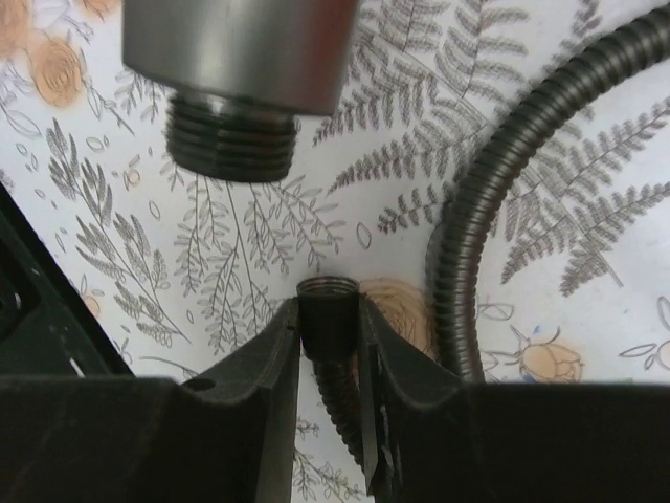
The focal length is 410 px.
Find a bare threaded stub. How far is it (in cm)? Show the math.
Position in the image: (222, 138)
Edges: (168, 129), (292, 151)
Size in pixels = √((292 - 168)² + (151 - 129)²) = 126 px
Physical size ≈ 1.9 cm
Depth = focal length · physical size / size in pixels = 410 · 1.9 / 126 = 6.2 cm
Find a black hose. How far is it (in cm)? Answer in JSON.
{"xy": [626, 51], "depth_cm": 11.1}
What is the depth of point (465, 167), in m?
0.135
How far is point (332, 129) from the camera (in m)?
0.145
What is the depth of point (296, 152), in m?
0.150
